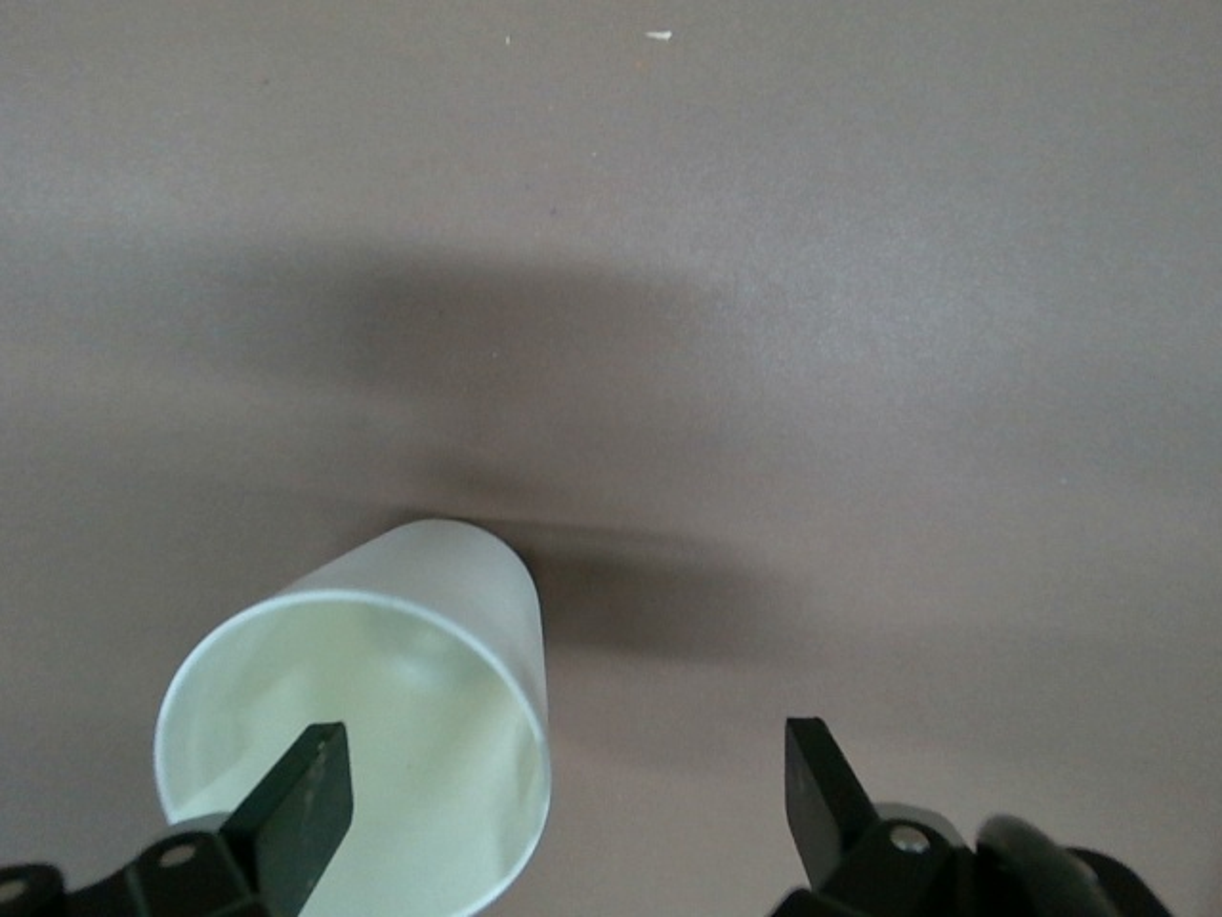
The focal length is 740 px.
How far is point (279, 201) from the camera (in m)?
0.20
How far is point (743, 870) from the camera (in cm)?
23.1
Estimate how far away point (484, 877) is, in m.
0.14
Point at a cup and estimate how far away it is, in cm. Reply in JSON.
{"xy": [409, 640], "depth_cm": 21.8}
